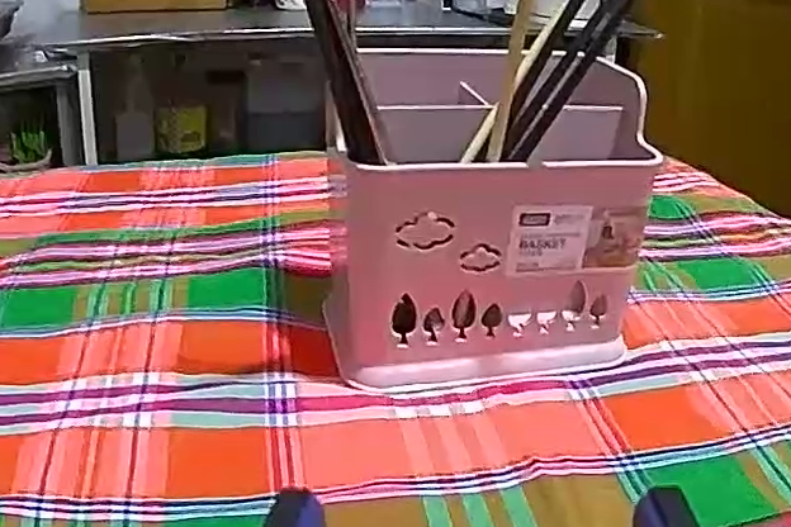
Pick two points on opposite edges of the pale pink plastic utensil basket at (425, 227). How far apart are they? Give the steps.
Actual span ≈ 14.2 cm
Edge pixels: (335, 215), (643, 228)
Span in the image = √((643 - 335)² + (228 - 215)²) = 308 px
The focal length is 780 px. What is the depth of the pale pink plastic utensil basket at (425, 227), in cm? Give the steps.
Distance = focal length × actual span / span in the image = 780 × 14.2 / 308 = 36.0 cm
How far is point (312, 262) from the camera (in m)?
0.458
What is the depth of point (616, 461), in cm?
32.2
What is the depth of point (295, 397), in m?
0.343
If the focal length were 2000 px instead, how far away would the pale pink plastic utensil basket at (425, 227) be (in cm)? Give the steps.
Distance = focal length × actual span / span in the image = 2000 × 14.2 / 308 = 92.2 cm
